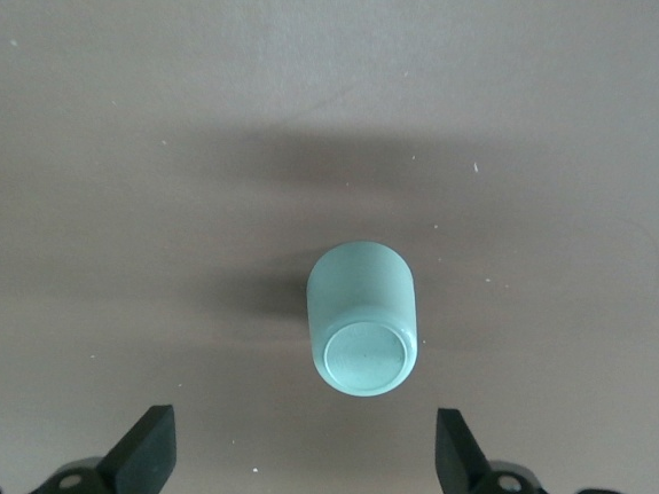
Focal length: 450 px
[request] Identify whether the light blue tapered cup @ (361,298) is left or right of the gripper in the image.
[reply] Right
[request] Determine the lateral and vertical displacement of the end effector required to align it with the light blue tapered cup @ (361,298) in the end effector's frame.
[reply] 2.3 cm to the right, 2.8 cm up
